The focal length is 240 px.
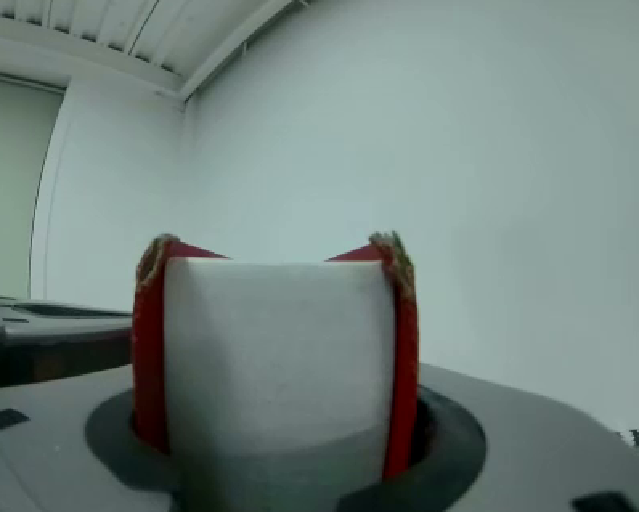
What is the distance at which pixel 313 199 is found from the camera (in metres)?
0.98

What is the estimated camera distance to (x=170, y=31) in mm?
1127

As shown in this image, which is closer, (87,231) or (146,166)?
(87,231)

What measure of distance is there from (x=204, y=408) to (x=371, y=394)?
0.06m

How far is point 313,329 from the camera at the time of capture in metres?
0.08

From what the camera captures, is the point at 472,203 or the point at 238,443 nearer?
the point at 238,443

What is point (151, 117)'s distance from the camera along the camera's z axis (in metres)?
1.49

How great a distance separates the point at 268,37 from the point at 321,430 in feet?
6.21

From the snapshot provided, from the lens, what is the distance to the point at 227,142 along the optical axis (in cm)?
136.5

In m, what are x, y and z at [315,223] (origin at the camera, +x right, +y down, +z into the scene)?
(-0.015, -0.129, 0.976)

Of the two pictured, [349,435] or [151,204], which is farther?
[151,204]

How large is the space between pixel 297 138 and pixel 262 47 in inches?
34.85

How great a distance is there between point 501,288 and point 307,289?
734mm

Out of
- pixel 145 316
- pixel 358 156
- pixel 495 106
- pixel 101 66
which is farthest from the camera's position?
pixel 101 66

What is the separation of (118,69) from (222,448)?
2.37 m

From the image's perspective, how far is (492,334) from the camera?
0.61 m

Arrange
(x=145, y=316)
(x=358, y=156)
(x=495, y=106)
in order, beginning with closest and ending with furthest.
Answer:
(x=145, y=316), (x=495, y=106), (x=358, y=156)

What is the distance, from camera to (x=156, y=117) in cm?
152.1

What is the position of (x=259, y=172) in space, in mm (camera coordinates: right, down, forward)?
(-308, -431, 1177)

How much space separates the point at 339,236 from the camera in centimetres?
91.0

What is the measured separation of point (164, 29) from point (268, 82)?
1.03 m

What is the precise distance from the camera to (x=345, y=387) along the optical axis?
0.250 ft

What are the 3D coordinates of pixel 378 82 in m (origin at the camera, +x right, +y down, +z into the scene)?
(0.248, -0.672, 0.814)
